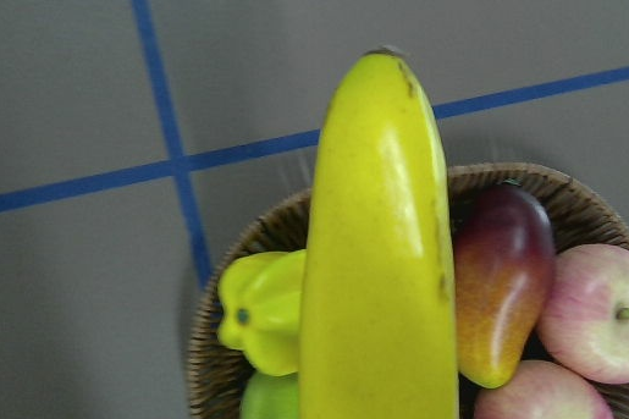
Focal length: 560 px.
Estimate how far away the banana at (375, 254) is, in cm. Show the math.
Actual size ≈ 3.5 cm
Opposite edges: (307, 254), (451, 254)
Apparent size = 451 - 307 = 144 px
Depth = focal length × actual size / apparent size = 560 × 3.5 / 144 = 13.6 cm
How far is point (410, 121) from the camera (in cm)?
13.5
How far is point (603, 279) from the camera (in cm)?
33.0
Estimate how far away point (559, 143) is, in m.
0.42
